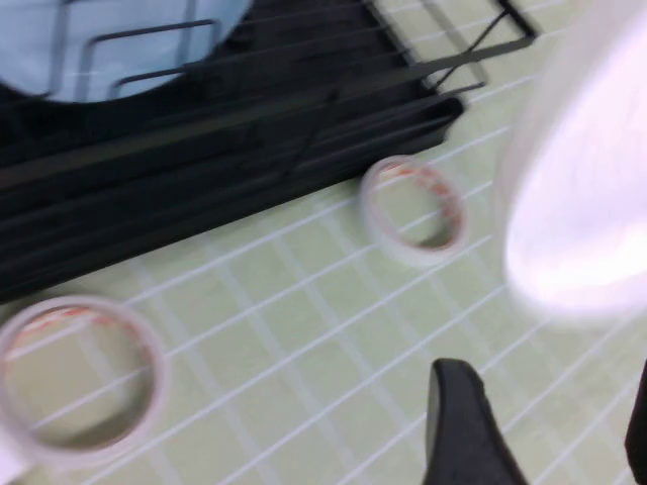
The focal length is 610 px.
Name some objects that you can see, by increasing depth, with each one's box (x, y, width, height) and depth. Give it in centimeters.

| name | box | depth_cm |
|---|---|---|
| black dish rack | [0, 0, 537, 301] | 33.4 |
| white tape roll | [0, 296, 169, 173] | 33.7 |
| light blue plate | [0, 0, 252, 102] | 34.2 |
| white tape roll | [360, 156, 107, 111] | 45.8 |

